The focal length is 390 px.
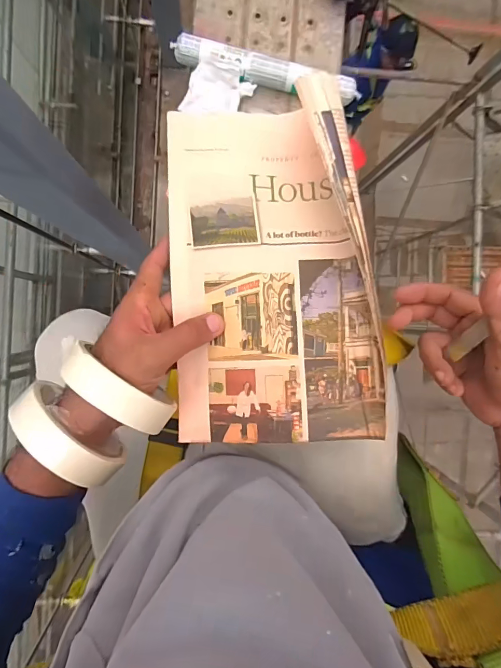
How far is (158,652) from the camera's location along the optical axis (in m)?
0.16

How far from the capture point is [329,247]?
1.084 feet

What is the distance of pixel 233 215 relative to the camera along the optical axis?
328 mm

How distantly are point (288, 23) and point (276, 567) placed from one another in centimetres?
92.9

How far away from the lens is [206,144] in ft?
1.11

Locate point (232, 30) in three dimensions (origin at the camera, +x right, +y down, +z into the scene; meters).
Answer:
(-0.035, -0.594, 0.765)

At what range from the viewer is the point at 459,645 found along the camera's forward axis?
204mm

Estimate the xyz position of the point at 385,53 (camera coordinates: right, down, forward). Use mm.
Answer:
(742, -1543, 2148)

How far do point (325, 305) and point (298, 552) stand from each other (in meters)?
0.18

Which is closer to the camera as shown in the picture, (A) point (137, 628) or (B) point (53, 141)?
(A) point (137, 628)

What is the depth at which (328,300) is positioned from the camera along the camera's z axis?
1.073 feet

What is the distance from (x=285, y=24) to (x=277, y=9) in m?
0.03

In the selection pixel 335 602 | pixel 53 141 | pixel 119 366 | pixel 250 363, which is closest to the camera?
pixel 335 602

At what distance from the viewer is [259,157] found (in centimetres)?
34.3

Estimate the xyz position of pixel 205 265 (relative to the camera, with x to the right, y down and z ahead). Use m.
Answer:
(-0.037, -0.056, 0.321)

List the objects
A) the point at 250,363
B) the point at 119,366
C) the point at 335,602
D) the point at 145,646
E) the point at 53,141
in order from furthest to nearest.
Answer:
the point at 53,141, the point at 250,363, the point at 119,366, the point at 335,602, the point at 145,646

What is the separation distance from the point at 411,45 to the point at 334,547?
8.911ft

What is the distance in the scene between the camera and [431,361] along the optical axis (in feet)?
1.13

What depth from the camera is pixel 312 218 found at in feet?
1.11

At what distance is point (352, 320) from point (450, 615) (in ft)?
0.66

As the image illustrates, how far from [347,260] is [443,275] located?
2394mm

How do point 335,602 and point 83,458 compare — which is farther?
point 83,458

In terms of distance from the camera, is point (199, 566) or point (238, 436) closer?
point (199, 566)
